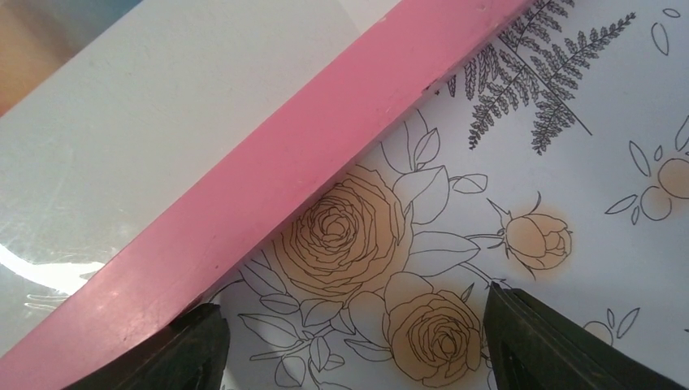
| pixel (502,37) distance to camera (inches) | 4.0 |
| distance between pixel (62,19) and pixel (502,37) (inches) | 4.9 |
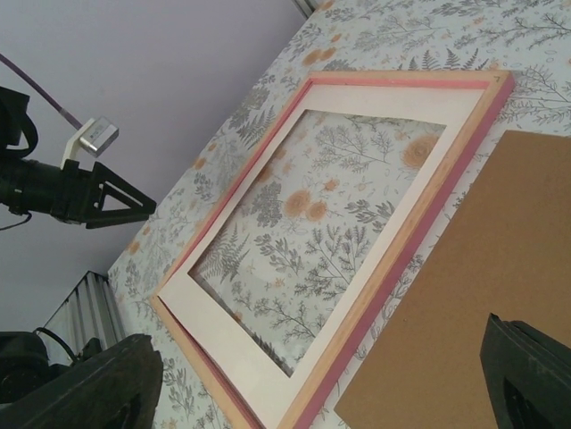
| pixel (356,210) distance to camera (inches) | 17.0 |
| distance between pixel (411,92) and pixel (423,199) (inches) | 7.0 |
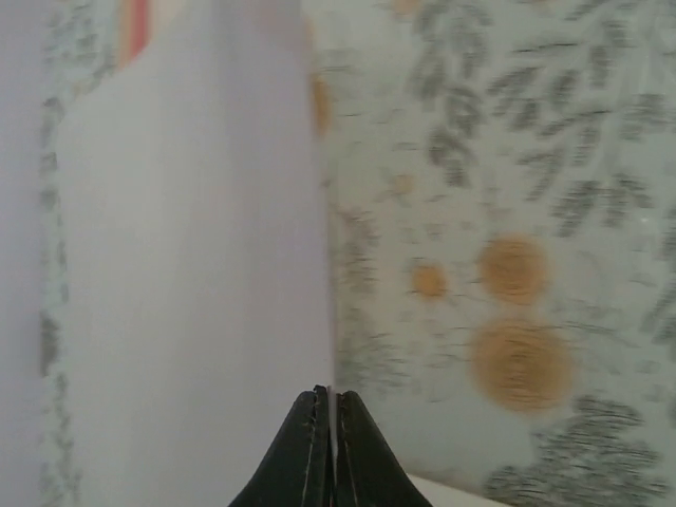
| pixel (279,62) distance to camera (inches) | 10.2 |
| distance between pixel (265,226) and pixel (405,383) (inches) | 4.6 |
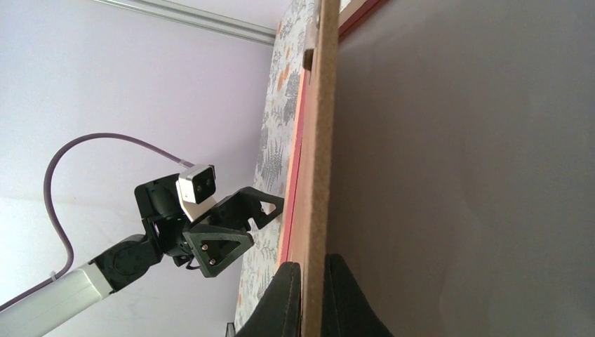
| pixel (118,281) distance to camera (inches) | 16.5 |
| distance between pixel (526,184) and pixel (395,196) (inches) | 3.0 |
